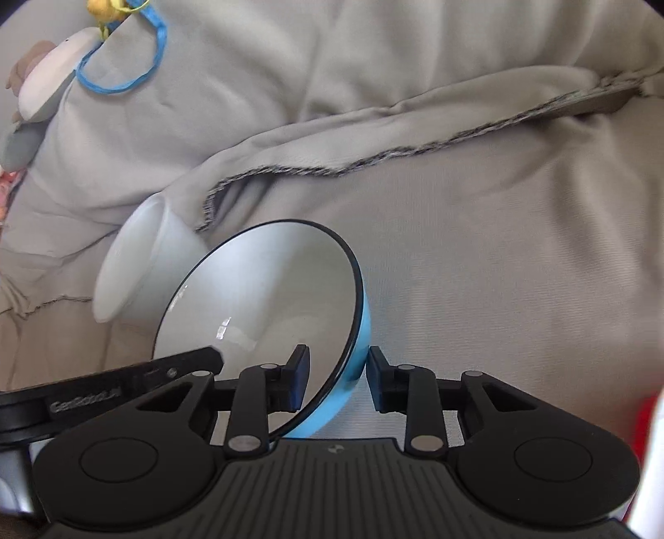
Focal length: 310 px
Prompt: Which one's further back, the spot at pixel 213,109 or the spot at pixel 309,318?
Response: The spot at pixel 213,109

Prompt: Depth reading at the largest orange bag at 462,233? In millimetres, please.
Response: Not in frame

